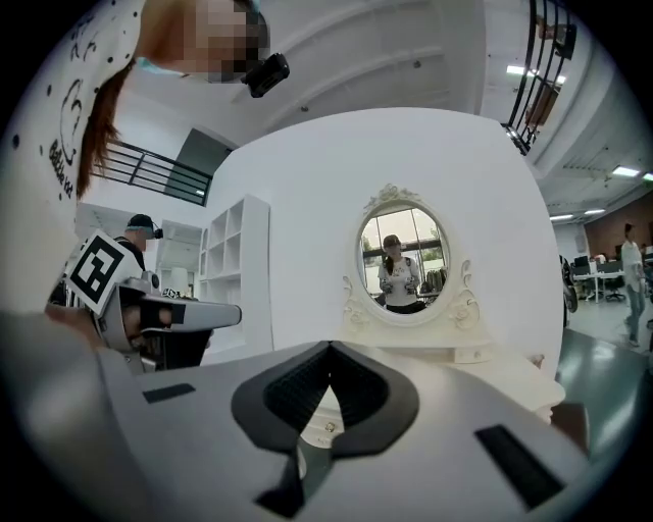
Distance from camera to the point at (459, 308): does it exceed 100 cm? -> no
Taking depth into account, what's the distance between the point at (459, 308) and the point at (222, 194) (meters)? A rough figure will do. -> 3.05 m
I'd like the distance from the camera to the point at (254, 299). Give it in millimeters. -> 1079 mm
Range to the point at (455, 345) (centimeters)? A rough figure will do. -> 46 cm
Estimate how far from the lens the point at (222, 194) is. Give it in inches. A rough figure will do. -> 82 in
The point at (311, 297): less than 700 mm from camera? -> no
